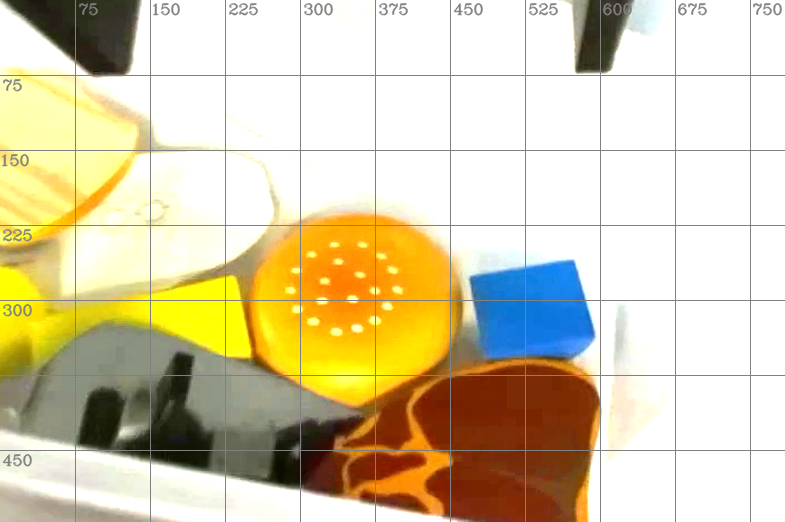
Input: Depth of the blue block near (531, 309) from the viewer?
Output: 26.7 centimeters
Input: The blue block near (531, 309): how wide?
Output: 3.7 centimeters
